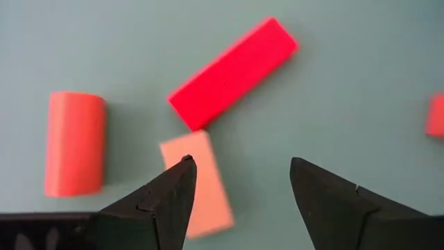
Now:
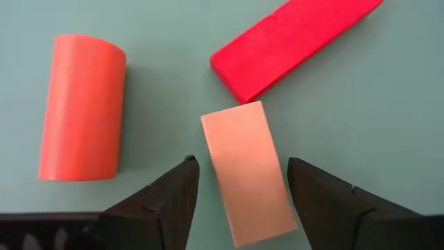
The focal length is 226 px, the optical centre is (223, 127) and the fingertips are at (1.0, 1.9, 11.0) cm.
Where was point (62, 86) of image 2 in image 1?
[59, 130]
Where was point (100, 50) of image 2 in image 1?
[85, 102]
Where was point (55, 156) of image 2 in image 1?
[56, 178]
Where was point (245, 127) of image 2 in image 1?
[193, 151]
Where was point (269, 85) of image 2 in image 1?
[214, 116]
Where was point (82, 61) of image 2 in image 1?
[72, 111]
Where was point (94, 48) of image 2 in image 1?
[80, 101]
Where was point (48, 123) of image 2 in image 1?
[51, 155]
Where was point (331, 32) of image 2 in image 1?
[261, 74]
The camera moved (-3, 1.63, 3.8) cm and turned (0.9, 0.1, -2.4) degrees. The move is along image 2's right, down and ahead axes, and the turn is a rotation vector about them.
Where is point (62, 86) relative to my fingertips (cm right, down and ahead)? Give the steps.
Match in image 1: (59, 130)
Lens distortion: small
Corrected for the turn = (59, 130) rotated by (-0.9, -0.1, 2.4) degrees = (58, 127)
Disparity in y = 127 - 86 = 41 px
Pixels from centre = 127 - 127 = 0 px
Depth = (focal length * move down - pixels from centre * move ahead) / disparity = (226 * 1.63 - 0 * 3.8) / 41 = (368.38 - 0) / 41 = 368.38 / 41 = 9.0 cm
Right of the camera = (x - centre x) * depth / focal length = (62 - 223) * 9.0 / 226 = -6.4 cm
Down from the camera = (y - centre y) * depth / focal length = (86 - 127) * 9.0 / 226 = -1.6 cm
From the fingertips = (right, down, depth) - fingertips = (-6.4, -1.6, 9.0) - (1.0, 1.9, 11.0) = (-7.4, -3.5, -2.0) cm
Between the fingers? no
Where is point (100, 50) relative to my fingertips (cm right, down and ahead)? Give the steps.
Match in image 1: (85, 102)
Lens distortion: small
Corrected for the turn = (85, 102) rotated by (-0.9, -0.1, 2.4) degrees = (86, 100)
Disparity in y = 100 - 50 = 50 px
Pixels from centre = 100 - 127 = -27 px
Depth = (focal length * move down - pixels from centre * move ahead) / disparity = (226 * 1.63 - (-27) * 3.8) / 50 = (368.38 - (-102.6)) / 50 = 470.98 / 50 = 9.4 cm
Right of the camera = (x - centre x) * depth / focal length = (100 - 223) * 9.4 / 226 = -5.1 cm
Down from the camera = (y - centre y) * depth / focal length = (50 - 127) * 9.4 / 226 = -3.2 cm
From the fingertips = (right, down, depth) - fingertips = (-5.1, -3.2, 9.4) - (1.0, 1.9, 11.0) = (-6.1, -5.1, -1.6) cm
Between the fingers? no
